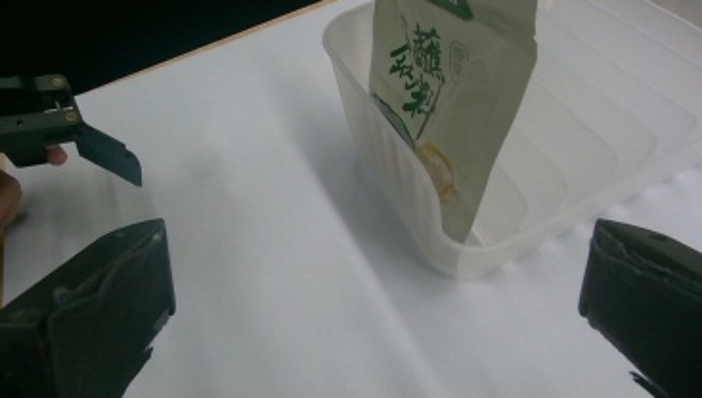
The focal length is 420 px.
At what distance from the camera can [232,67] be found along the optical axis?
36.2 centimetres

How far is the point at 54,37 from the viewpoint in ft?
2.863

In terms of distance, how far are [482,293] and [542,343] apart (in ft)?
0.121

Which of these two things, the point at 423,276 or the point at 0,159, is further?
the point at 0,159

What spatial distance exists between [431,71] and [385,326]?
0.131 m

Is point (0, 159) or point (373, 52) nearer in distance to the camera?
point (373, 52)

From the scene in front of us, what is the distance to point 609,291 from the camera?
77 mm

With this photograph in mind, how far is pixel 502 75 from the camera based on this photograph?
134 millimetres

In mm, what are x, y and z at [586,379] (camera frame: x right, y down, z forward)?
(112, 86, 198)

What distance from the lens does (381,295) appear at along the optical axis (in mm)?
232

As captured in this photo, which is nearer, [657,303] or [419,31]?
[657,303]

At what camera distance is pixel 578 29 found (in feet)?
0.889

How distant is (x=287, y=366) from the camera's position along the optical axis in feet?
0.707

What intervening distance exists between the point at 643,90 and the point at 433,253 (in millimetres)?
153

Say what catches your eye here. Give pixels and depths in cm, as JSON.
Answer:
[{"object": "bin", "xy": [605, 152], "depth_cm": 24.5}, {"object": "pouch", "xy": [452, 85], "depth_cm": 16.4}]

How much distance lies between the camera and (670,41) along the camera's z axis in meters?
0.242

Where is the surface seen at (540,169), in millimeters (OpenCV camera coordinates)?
(115, -18, 256)

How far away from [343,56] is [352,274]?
4.90 inches
